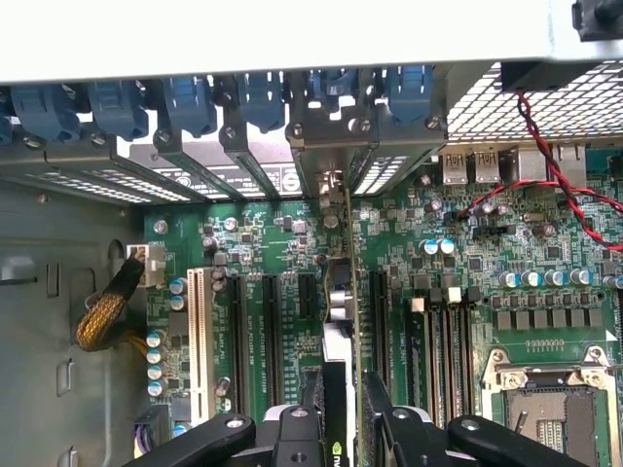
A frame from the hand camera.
distance camera to pixel (427, 345) - 21.7 centimeters.
far object pixel (72, 402) vs pixel (369, 260) - Pixel (369, 260).
measured depth of pixel (313, 47) - 7.4 centimeters.
depth of pixel (327, 212) - 21.9 centimeters.
